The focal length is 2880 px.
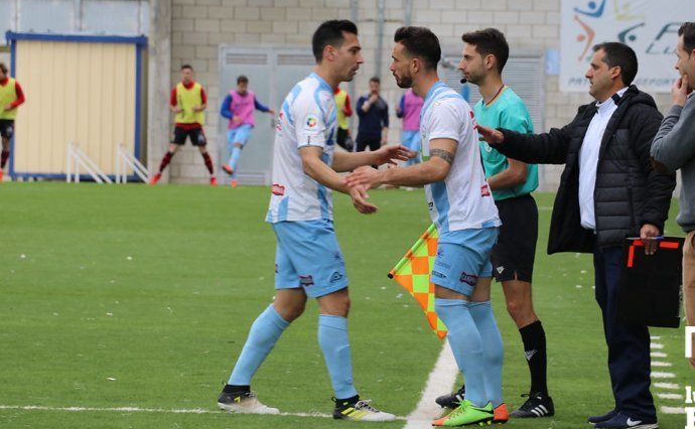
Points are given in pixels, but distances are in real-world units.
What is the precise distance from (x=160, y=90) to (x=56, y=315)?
39015 mm

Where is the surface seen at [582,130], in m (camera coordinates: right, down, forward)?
(1.19, -0.42, 14.52)

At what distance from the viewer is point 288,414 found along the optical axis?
46.6 feet

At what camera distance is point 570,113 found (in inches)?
2373

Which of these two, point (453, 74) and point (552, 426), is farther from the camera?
point (453, 74)

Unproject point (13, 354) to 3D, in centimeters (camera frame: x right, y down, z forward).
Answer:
(-205, 86, 1765)

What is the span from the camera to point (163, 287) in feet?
82.6

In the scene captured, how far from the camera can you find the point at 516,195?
49.2ft

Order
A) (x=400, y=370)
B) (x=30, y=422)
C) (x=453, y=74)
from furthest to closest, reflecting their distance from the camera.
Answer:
(x=453, y=74) > (x=400, y=370) > (x=30, y=422)

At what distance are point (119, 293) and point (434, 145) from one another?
11.0 metres

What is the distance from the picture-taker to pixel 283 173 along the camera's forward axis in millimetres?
14111

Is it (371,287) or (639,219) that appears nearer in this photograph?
(639,219)

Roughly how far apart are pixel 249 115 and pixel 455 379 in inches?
1476

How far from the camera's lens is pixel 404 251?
31407 millimetres

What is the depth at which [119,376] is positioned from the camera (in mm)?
16299

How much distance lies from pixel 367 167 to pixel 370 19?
46842mm

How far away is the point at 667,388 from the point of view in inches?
651

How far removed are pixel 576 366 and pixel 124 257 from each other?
1164 cm

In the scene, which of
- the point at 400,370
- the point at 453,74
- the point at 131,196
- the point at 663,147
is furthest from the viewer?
the point at 453,74

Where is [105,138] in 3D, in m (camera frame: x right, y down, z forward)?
(-5.07, -1.59, 60.31)

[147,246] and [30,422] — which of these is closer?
[30,422]

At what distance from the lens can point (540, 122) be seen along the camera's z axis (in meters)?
60.3

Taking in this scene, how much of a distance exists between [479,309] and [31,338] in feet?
18.0
